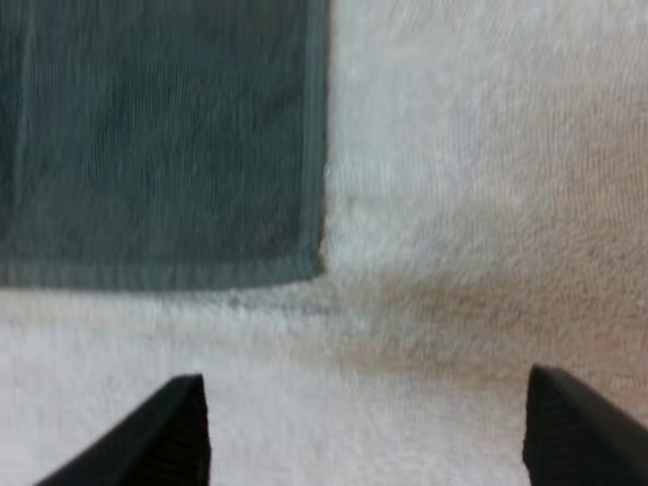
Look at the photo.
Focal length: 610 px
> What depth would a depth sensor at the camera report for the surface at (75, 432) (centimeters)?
roughly 31.0 cm
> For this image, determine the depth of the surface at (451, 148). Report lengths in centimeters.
roughly 27.6 cm
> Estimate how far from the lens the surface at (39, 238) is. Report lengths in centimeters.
roughly 31.0 cm
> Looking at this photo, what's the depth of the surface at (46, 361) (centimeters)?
roughly 31.2 cm
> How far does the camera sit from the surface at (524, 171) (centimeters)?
roughly 27.1 cm
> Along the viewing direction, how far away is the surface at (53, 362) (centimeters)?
roughly 31.1 cm
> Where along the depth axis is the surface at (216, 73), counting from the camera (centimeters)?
roughly 29.4 cm
